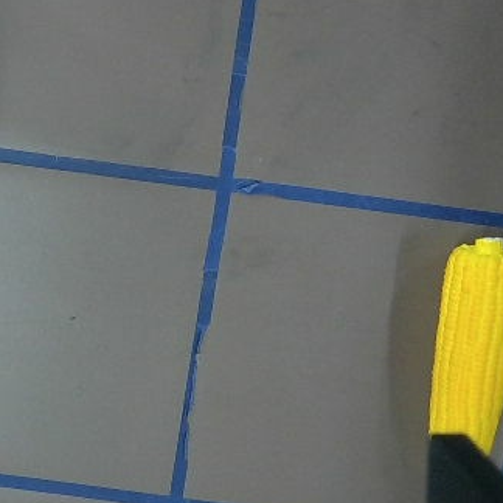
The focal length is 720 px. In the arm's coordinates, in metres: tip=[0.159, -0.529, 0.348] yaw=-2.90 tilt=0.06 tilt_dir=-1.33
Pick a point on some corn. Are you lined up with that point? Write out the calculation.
Corn: at (483, 274)
Where the gripper would land: (172, 253)
Gap right in the picture: about 0.198 m
Gap up in the picture: about -0.012 m
Picture right, in the arm's axes = (cos(yaw), sin(yaw)) = (cos(-2.90), sin(-2.90)) = (-0.971, -0.239)
Picture up, in the arm's axes = (-sin(yaw), cos(yaw)) = (0.239, -0.971)
Move = gap right * picture right + gap up * picture up = 0.198 * (-0.971, -0.239) + (-0.012) * (0.239, -0.971) = (-0.195, -0.036) m
New position = tip + move = (0.159, -0.529) + (-0.195, -0.036) = (-0.036, -0.565) m
Length of the move = sqrt((-0.195)^2 + (-0.036)^2) = 0.198 m
Lined up (within 0.02 m)? 0.198 >= 0.02, so no
